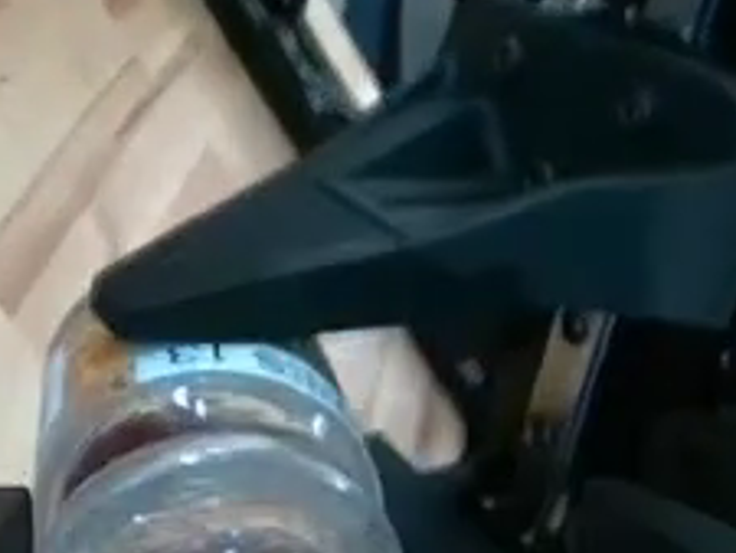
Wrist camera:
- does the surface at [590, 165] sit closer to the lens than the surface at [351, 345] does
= Yes.
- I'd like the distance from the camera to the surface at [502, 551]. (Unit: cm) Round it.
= 18
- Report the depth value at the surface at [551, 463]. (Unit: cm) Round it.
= 18
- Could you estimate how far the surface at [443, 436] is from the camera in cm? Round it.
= 68
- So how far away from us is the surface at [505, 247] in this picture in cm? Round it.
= 13
